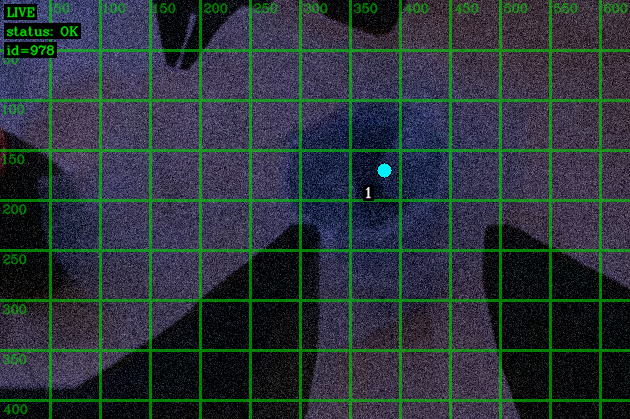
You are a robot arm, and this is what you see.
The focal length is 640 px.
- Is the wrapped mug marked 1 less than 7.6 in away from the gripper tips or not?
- No
